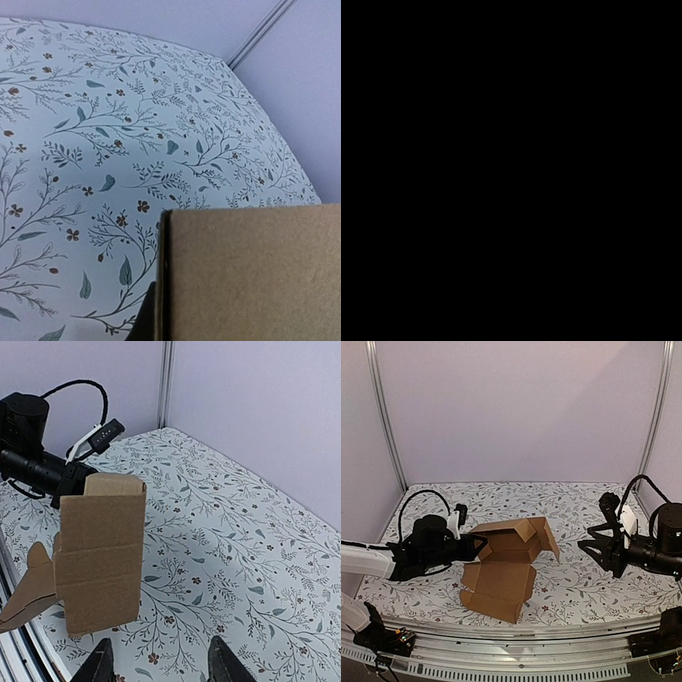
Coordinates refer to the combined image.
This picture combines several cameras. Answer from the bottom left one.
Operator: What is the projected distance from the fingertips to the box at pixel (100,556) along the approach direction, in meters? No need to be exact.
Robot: Looks like 0.10 meters.
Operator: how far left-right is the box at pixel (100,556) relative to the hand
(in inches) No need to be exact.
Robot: 2 inches to the left, more or less.
